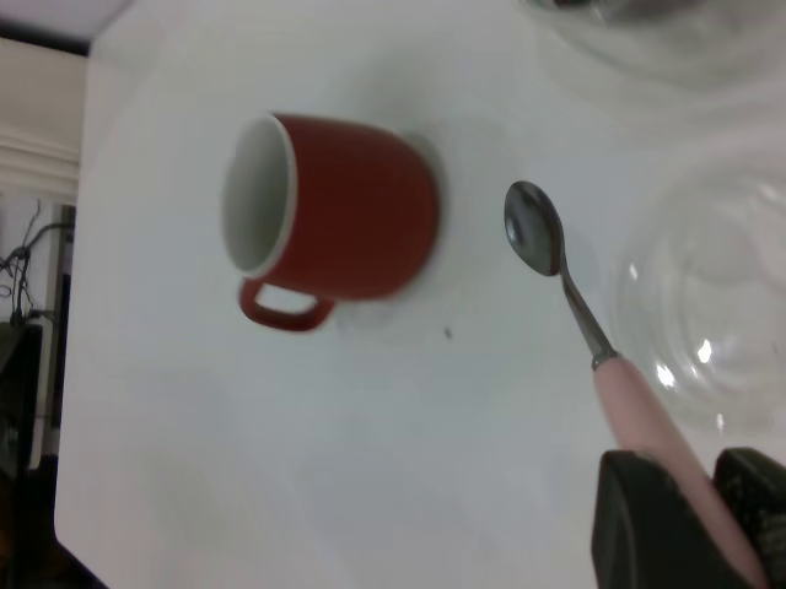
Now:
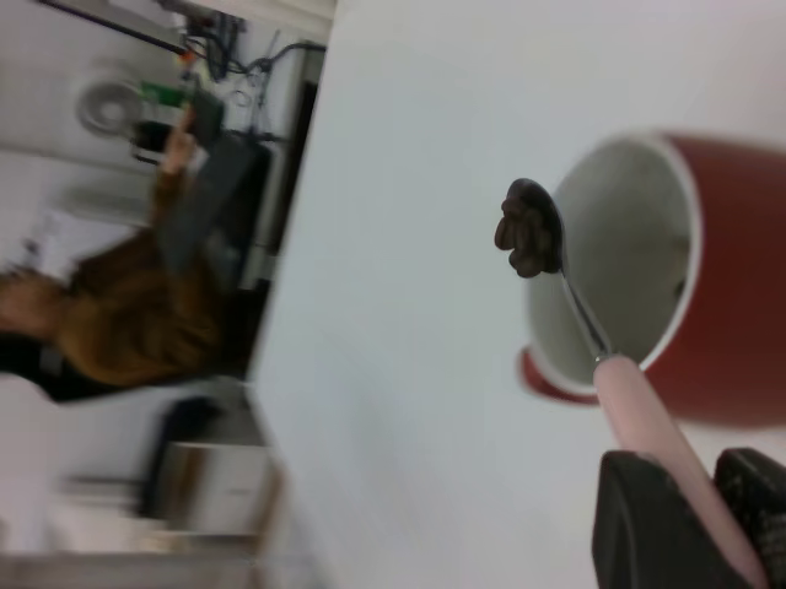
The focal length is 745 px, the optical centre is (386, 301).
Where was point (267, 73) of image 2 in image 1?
[25, 259]
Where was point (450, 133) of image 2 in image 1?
[185, 223]
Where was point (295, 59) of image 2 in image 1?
[51, 239]
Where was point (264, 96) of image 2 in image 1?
[25, 279]
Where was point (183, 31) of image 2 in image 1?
out of view
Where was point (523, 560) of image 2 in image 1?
[292, 495]
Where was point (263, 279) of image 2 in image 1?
[47, 454]
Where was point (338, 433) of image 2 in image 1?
[138, 512]
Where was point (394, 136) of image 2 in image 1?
[144, 245]
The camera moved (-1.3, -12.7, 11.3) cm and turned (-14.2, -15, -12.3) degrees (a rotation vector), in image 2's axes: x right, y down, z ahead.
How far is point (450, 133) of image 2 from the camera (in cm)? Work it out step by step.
Match in image 1: (185, 223)
Lens distortion: small
With the camera's turn undone = (185, 223) rotated by (14.2, 15, 12.3) degrees = (420, 11)
Disparity in y = 11 - 133 = -122 px
Pixels from centre = 11 - 301 = -290 px
Depth = (focal length * move down - pixels from centre * move ahead) / disparity = (745 * (-12.7) - (-290) * 11.3) / (-122) = (-9461.5 - (-3277)) / (-122) = -6184.5 / (-122) = 50.7 cm
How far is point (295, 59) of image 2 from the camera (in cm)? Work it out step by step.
Match in image 1: (51, 239)
Lens distortion: small
With the camera's turn undone = (51, 239) rotated by (14.2, 15, 12.3) degrees = (291, 8)
Disparity in y = 8 - 59 = -51 px
Pixels from centre = 8 - 301 = -293 px
Depth = (focal length * move down - pixels from centre * move ahead) / disparity = (745 * (-12.7) - (-293) * 11.3) / (-51) = (-9461.5 - (-3310.9)) / (-51) = -6150.6 / (-51) = 120.6 cm
